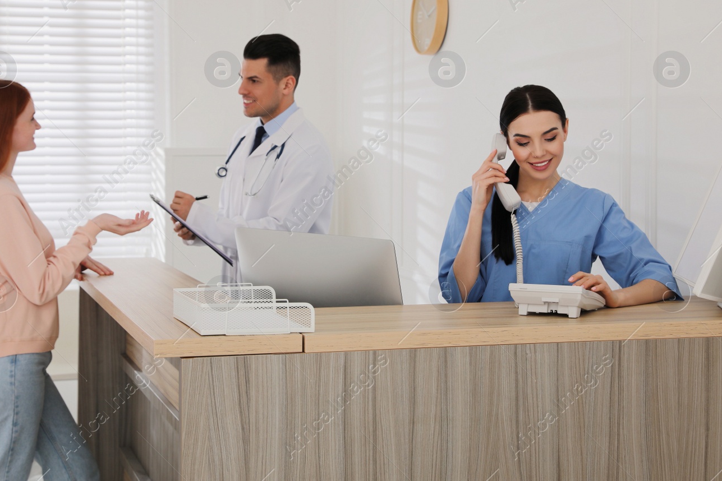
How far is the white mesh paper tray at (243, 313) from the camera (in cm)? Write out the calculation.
Edge pixels: (173, 311), (313, 306)
Physical span ≈ 26.9 cm
Apparent span = √((313 − 173)² + (311 − 306)²) = 140 px
Focal length ≈ 760 px
Distance = focal length × physical span ÷ apparent span = 760 × 26.9 ÷ 140 = 146.0 cm
